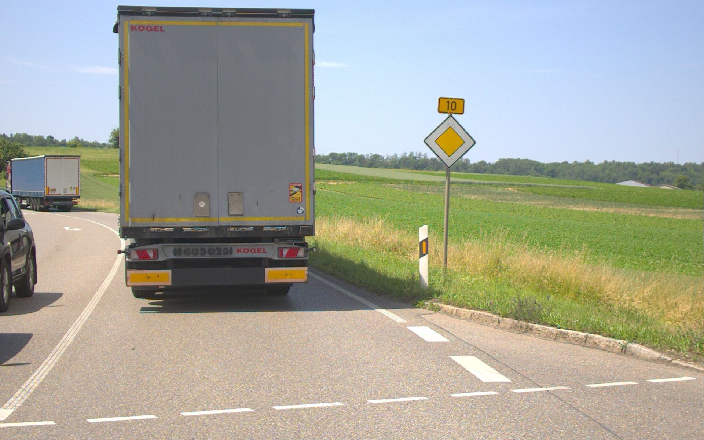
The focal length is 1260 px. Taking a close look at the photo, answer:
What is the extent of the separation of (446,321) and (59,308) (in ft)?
18.3

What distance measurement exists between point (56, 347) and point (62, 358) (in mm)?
950

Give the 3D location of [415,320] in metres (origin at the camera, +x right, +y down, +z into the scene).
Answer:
(0.81, 1.29, 15.55)

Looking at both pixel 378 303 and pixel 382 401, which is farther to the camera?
pixel 378 303

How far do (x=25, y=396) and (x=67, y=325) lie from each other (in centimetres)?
539

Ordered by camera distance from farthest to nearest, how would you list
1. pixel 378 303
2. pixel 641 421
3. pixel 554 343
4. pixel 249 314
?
pixel 378 303
pixel 249 314
pixel 554 343
pixel 641 421

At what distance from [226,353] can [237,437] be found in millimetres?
4325

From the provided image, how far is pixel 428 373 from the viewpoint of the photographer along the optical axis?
11.2 m

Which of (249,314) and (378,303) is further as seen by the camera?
(378,303)

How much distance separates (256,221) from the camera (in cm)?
1590

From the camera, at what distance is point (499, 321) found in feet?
48.2

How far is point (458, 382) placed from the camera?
10.5m

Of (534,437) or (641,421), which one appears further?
(641,421)

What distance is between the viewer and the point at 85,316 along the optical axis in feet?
53.1

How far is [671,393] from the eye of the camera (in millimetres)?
10195

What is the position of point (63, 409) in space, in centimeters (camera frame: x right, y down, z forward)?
(-209, 141, 916)

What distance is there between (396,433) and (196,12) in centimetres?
857

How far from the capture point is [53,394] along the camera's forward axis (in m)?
9.90

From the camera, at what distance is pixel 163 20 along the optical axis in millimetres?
15716

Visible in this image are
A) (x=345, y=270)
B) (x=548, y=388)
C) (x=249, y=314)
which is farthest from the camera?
(x=345, y=270)

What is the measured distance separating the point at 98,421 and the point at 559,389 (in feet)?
12.6

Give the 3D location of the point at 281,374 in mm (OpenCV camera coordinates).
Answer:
(-601, 1391, 11043)

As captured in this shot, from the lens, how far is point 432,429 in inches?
339
